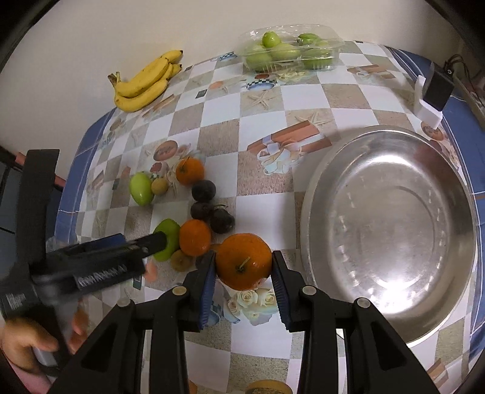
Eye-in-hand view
[request] Going by the photo, to move the orange at (243,257) to where the large steel bowl at (389,216) is, would you go right or left?
[reply] right
[request] The orange at (243,257) narrower than 5 centimetres?
[reply] yes
[request] Relative to the camera, is the large steel bowl at (389,216) closer or farther than the orange at (243,257)?
[reply] farther
